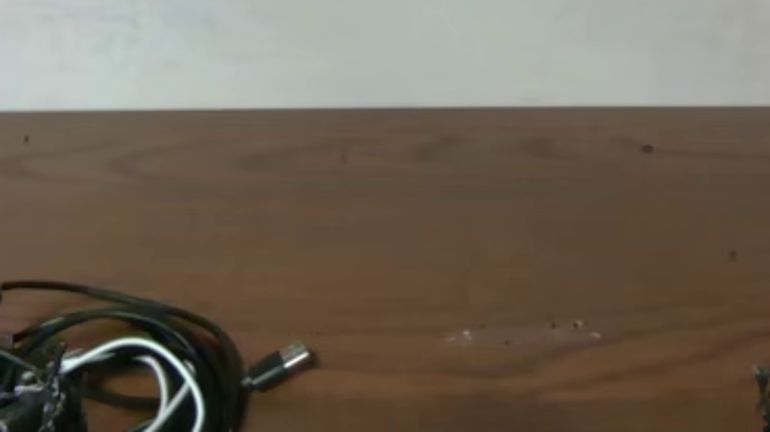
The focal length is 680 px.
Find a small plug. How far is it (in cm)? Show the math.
Pixel: (280, 364)
Opposite edges: (247, 386), (305, 349)
Size in pixels = sqrt((305 - 247)^2 + (386 - 349)^2) = 69 px
True size ≈ 3.2 cm
Distance from the camera = focal length * true size / size in pixels = 680 * 3.2 / 69 = 31.5 cm
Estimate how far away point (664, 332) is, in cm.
35.5
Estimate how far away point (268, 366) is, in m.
0.33
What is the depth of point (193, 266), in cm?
41.7
